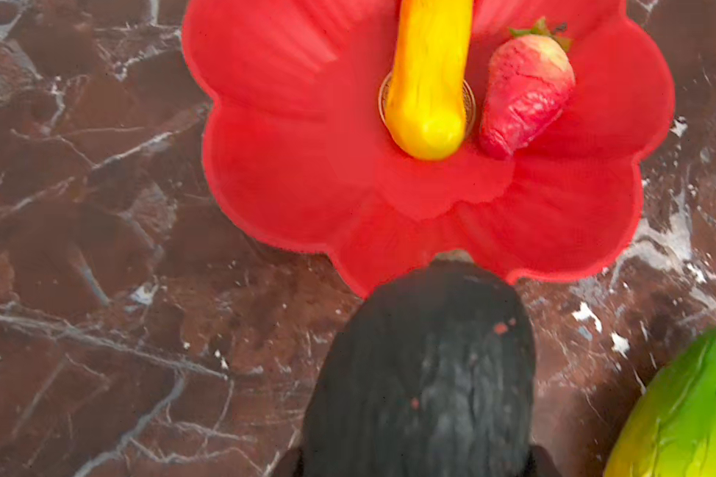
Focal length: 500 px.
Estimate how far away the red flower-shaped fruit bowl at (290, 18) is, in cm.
26.5
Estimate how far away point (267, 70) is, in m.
0.273
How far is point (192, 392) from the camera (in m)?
0.237
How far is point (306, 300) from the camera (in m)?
0.258
